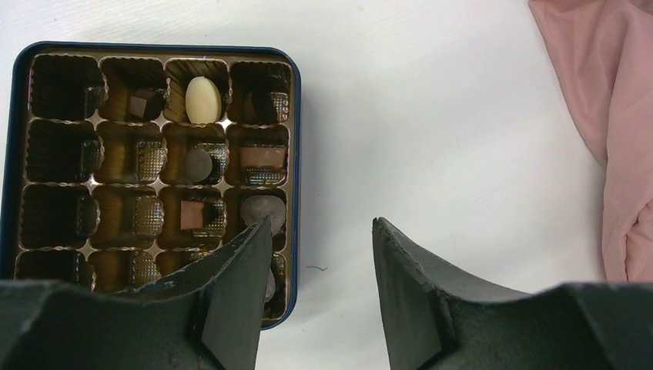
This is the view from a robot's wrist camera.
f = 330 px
### Say how far the tool tip is from the cream-white chocolate near (x=202, y=100). Round it. Reply in plain English.
Right now, the cream-white chocolate near (x=202, y=100) is 15 centimetres from the gripper tips.

